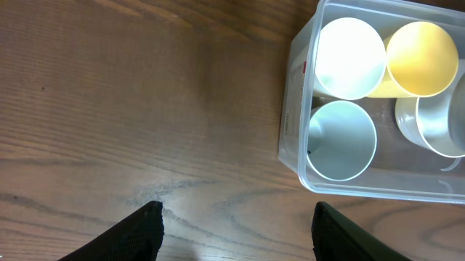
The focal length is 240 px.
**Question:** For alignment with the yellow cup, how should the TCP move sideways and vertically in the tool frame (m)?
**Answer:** Adjust 0.20 m right and 0.02 m up.

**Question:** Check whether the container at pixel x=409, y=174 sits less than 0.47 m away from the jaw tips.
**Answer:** Yes

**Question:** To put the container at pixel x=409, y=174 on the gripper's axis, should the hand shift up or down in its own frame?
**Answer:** Shift down.

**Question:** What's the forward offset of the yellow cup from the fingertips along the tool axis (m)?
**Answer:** About 0.19 m, forward only.

